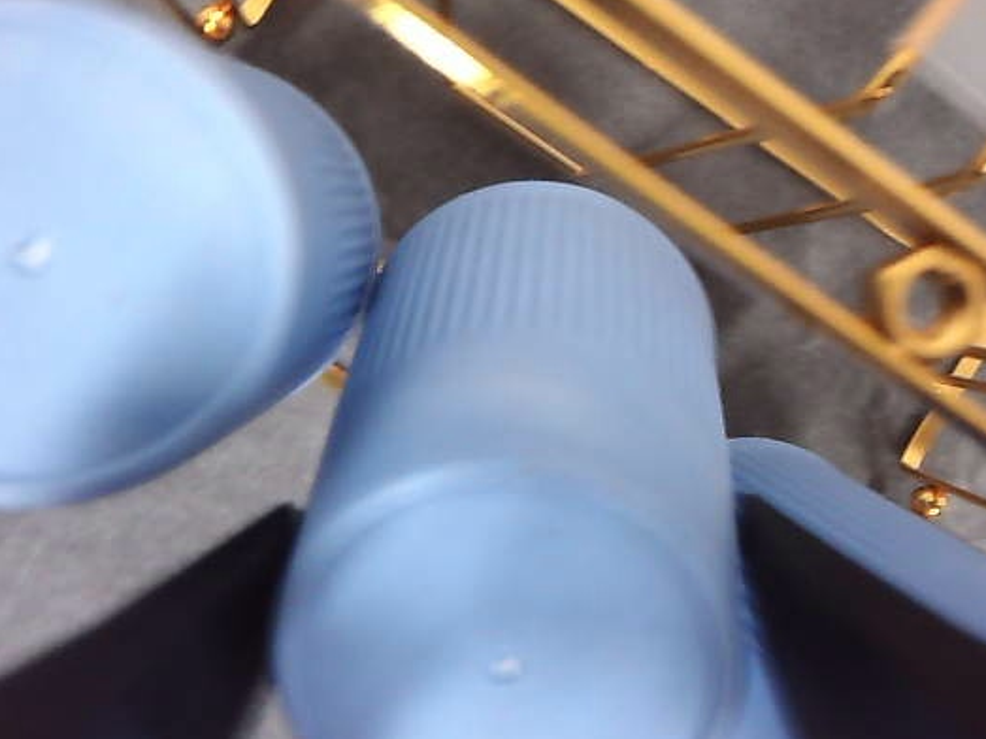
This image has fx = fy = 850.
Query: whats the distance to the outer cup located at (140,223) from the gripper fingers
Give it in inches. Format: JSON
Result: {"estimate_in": 2.6}
